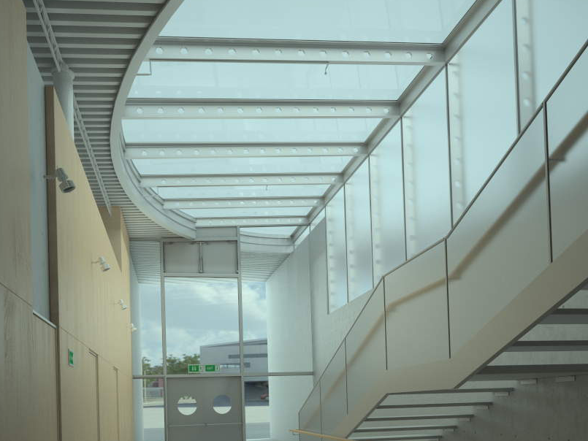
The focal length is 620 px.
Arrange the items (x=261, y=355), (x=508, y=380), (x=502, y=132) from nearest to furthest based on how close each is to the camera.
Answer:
(x=508, y=380)
(x=502, y=132)
(x=261, y=355)

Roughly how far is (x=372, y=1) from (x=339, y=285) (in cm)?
718

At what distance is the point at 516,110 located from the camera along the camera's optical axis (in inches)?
292

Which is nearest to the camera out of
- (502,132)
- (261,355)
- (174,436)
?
(502,132)

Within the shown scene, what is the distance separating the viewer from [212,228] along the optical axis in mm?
16896

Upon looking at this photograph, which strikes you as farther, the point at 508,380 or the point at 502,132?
the point at 502,132

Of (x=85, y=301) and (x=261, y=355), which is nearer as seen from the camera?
(x=85, y=301)

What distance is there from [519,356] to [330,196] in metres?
8.96

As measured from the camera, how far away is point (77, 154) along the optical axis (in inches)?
281

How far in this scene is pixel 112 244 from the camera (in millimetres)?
13298

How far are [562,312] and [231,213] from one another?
13198 mm

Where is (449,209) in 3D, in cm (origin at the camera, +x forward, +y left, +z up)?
(887, -214, 14)

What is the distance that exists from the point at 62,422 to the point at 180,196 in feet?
33.2

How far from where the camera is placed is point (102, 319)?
28.9 ft

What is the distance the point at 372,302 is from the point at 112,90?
14.2ft

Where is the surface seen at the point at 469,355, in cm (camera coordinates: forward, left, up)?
(460, -133, -99)

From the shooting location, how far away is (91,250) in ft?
26.1

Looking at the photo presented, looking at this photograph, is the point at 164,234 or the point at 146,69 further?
the point at 164,234

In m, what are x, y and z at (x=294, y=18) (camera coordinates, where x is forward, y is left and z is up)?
(8.42, -0.02, 2.33)

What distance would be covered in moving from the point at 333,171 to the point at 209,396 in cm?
643

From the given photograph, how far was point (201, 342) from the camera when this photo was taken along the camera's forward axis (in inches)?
629

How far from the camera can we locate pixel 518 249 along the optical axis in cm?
413

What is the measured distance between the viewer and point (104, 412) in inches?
328
